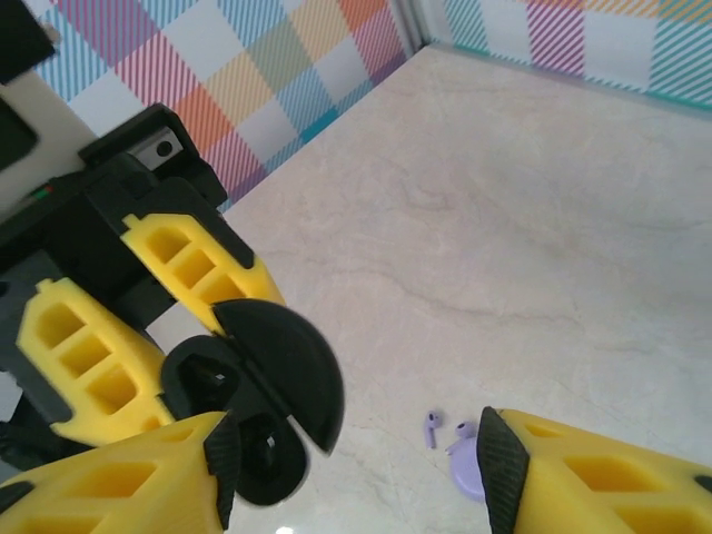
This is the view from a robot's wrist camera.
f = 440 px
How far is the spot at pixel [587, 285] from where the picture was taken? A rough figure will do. 0.41m.
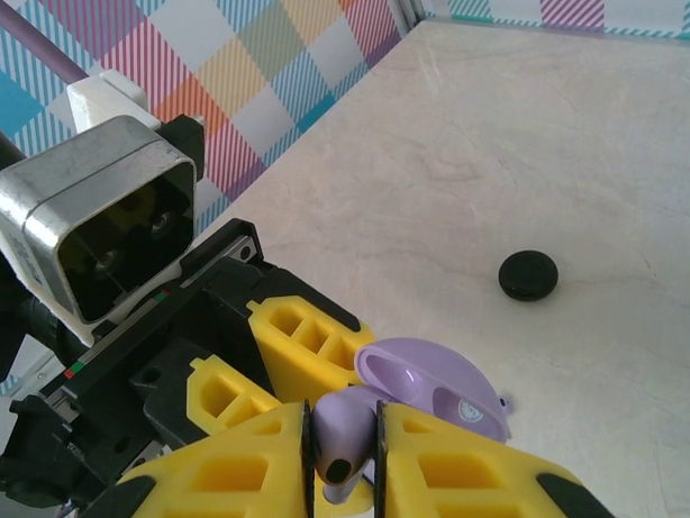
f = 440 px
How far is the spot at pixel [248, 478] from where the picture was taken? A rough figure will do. 0.07m.
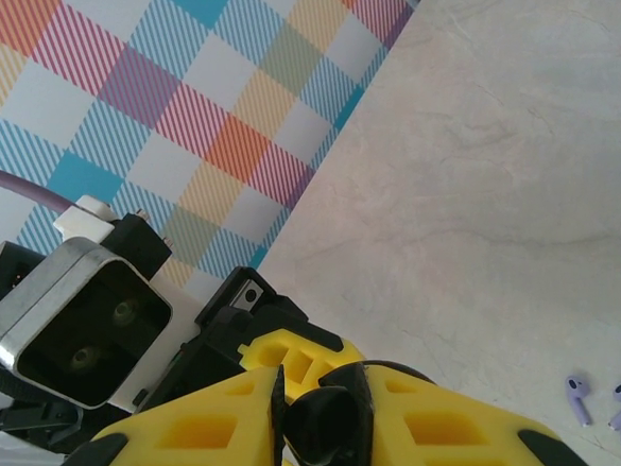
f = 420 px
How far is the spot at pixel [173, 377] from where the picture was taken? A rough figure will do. 0.16m.
